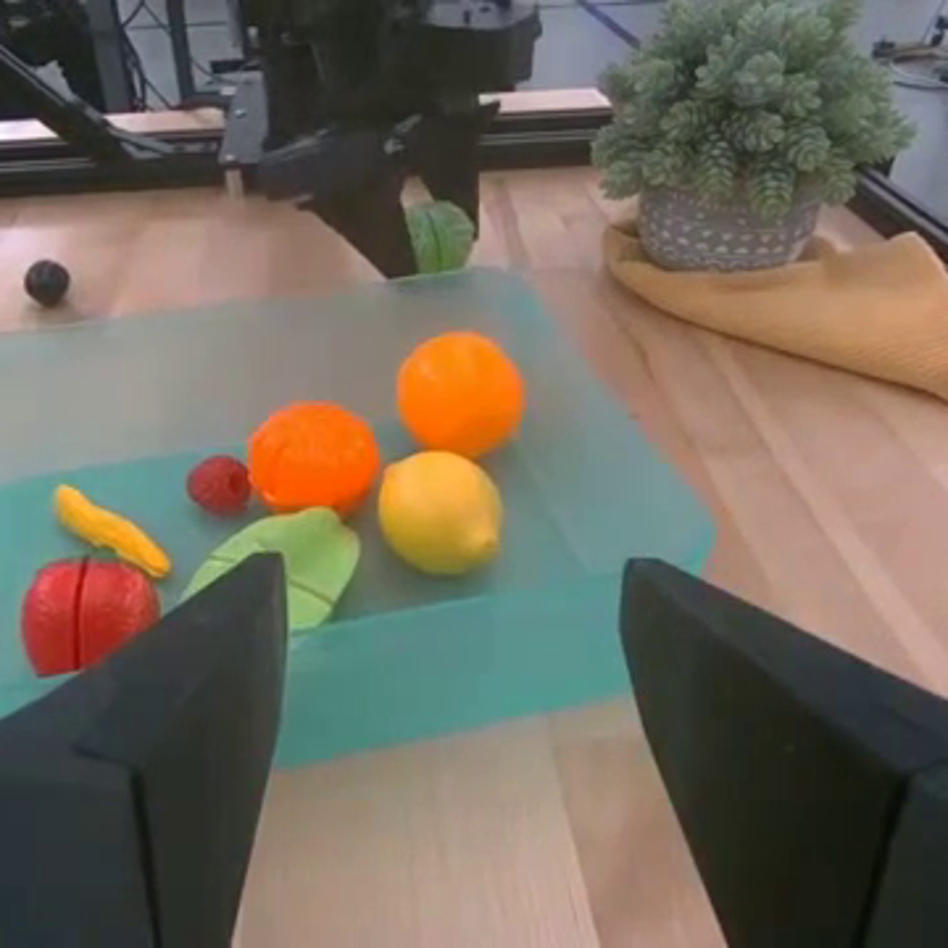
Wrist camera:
Question: A bar sliding in from the left side of the image would reach which one last, the orange round fruit at pixel (459,377) or the small red berry at pixel (219,483)?
Answer: the orange round fruit

Question: Would the small red berry at pixel (219,483) have to move leftward in the image to sit directly above or below the orange round fruit at pixel (459,377)?
Answer: no

Question: Hit the tan cloth at pixel (867,312) sideways toward the farthest side edge of the frame. Which way is that, right or left?
Answer: left

Question: Suppose the image is mirrored across its horizontal midline. Is the tan cloth at pixel (867,312) then left or right of centre?
Answer: right

